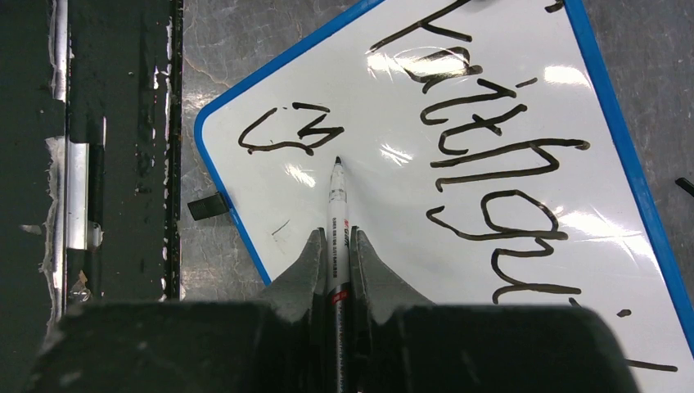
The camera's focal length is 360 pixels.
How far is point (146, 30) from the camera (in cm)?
24.0
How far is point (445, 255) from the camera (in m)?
0.187
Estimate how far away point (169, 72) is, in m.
0.245
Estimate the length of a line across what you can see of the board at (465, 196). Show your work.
Real size ≈ 22.2 cm
Endpoints: (224, 196), (650, 196)
Size in pixels = 650 - 224 = 426 px
